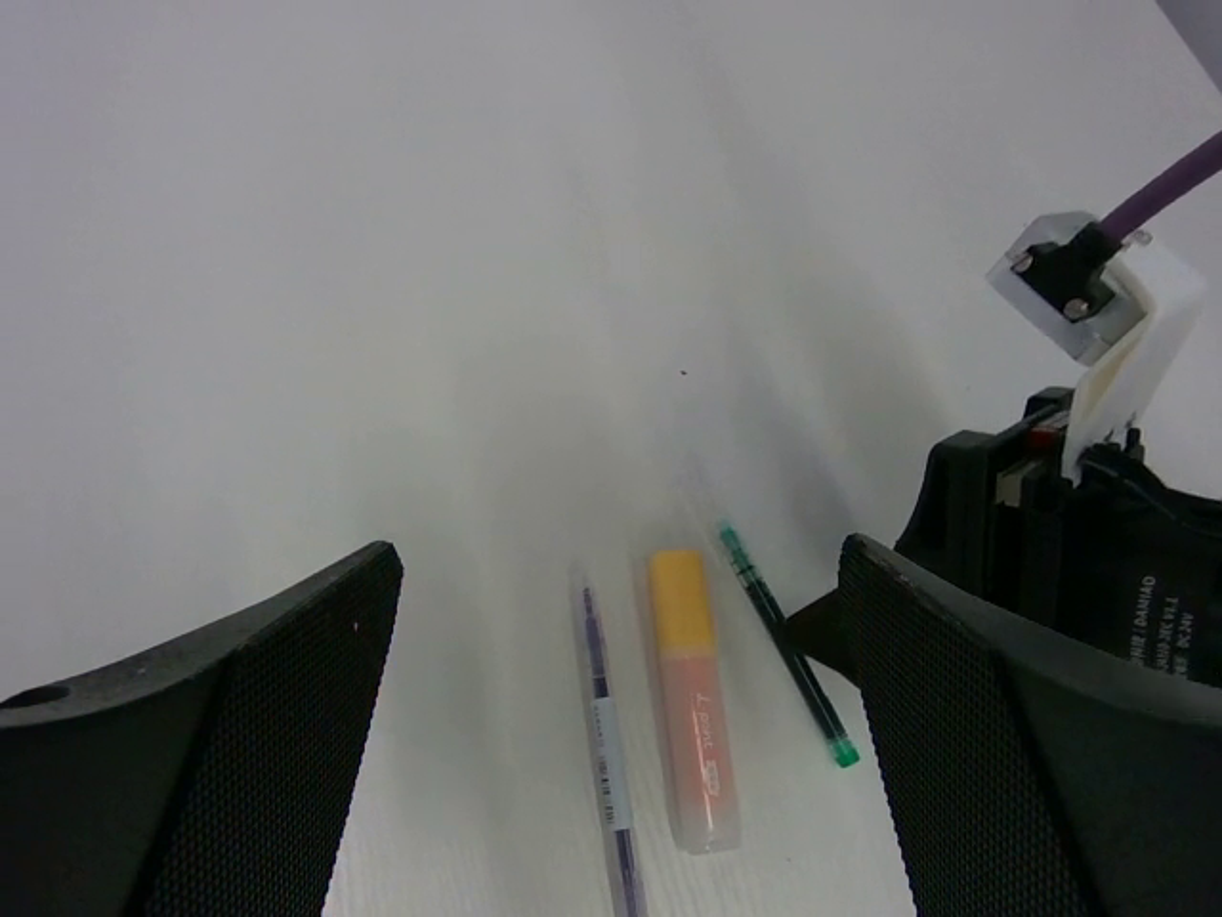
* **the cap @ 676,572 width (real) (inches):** 1
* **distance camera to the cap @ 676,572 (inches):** 12
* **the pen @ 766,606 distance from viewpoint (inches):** 13
